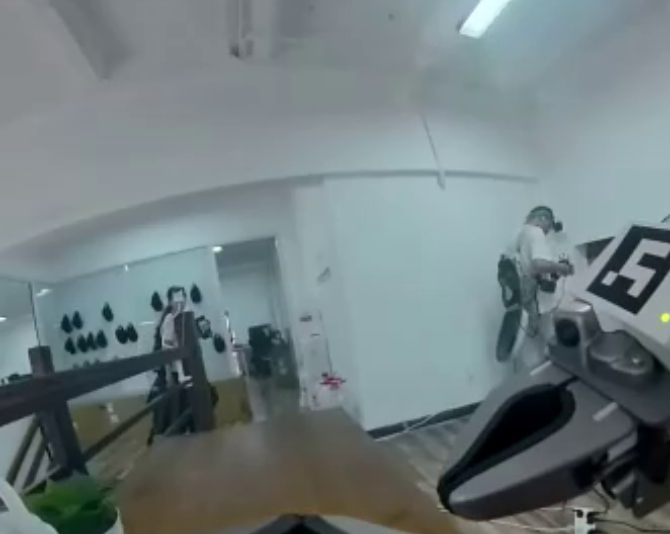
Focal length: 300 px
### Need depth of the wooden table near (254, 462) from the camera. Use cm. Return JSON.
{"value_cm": 55.6}

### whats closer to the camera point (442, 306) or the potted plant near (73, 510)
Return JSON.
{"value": "potted plant near (73, 510)"}

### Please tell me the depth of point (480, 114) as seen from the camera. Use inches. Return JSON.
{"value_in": 118.1}

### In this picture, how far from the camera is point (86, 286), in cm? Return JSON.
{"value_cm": 351.9}

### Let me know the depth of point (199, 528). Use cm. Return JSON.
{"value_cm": 31.9}

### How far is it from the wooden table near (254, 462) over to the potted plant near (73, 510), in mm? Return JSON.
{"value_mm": 429}

